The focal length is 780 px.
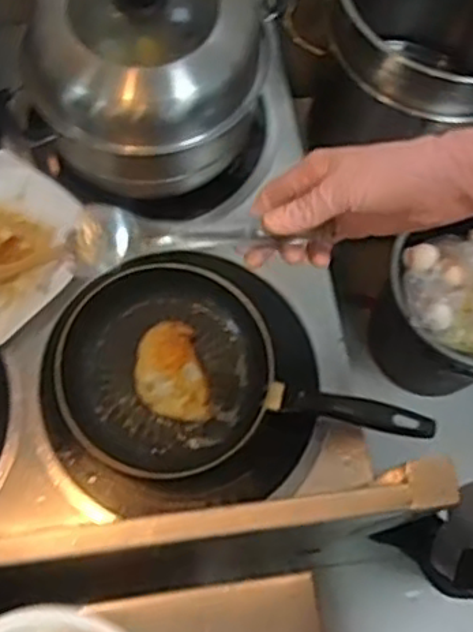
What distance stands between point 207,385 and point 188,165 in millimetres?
265

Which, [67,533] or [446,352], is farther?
[446,352]

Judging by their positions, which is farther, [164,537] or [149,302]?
[149,302]

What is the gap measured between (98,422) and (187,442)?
103mm

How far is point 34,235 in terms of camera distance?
974 millimetres

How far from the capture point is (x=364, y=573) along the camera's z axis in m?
1.336

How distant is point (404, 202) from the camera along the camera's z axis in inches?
18.53

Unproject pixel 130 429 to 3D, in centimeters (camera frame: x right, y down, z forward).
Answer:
(-12.1, 12.7, 90.0)

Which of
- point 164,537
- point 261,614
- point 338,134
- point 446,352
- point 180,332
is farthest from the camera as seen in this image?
point 338,134

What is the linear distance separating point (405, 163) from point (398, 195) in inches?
0.78

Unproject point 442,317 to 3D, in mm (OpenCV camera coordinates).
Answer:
(302, 0, 1178)

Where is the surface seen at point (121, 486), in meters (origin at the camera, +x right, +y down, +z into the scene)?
(-0.128, 0.188, 0.890)

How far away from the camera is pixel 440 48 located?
126.1 centimetres

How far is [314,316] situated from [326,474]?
0.607ft

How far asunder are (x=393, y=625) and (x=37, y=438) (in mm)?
713

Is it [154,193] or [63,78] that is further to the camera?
[154,193]

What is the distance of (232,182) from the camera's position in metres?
1.054

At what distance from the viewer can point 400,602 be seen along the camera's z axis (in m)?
1.323

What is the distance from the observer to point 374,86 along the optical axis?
97.2cm

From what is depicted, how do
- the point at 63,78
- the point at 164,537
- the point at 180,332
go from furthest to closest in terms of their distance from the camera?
1. the point at 180,332
2. the point at 63,78
3. the point at 164,537

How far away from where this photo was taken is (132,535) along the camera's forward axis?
63.2cm

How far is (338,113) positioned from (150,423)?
63.1 cm

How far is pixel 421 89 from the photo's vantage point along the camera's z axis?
0.948 m
